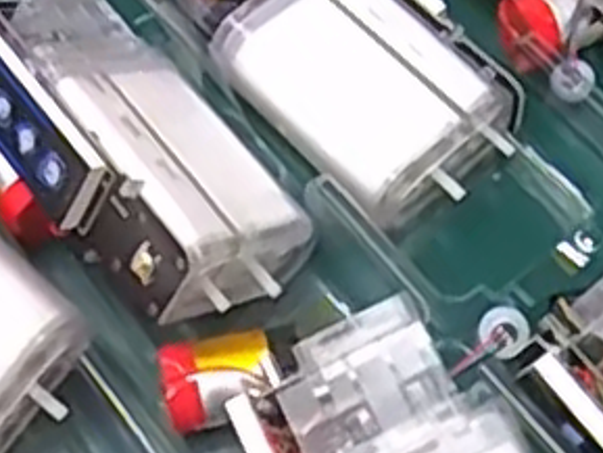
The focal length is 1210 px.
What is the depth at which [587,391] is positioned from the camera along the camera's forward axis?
0.210 m

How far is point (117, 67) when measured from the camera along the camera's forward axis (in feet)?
0.819

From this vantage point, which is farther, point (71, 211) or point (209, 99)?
point (209, 99)

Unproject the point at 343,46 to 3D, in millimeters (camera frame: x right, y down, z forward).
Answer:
(9, -38, 257)

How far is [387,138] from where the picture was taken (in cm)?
24.6

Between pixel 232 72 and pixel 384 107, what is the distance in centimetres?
3.5

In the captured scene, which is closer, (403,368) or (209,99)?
(403,368)

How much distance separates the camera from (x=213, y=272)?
23.2 cm

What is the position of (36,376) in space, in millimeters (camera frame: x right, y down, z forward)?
(-47, 27, 221)

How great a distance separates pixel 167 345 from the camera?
235 millimetres

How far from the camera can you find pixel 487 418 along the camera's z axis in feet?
0.679

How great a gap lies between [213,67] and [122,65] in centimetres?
2.1

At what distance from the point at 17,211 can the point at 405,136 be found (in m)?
0.081

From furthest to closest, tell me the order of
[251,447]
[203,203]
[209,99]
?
[209,99]
[203,203]
[251,447]

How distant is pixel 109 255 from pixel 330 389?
0.168 ft

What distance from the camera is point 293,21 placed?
0.260 metres

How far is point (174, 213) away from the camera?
225mm

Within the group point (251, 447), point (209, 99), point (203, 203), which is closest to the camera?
point (251, 447)

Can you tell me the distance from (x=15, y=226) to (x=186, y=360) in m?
0.049

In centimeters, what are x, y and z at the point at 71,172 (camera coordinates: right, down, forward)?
(-4.3, -1.0, 23.0)

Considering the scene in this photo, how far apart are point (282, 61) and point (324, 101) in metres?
0.014

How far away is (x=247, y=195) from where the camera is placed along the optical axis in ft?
0.782
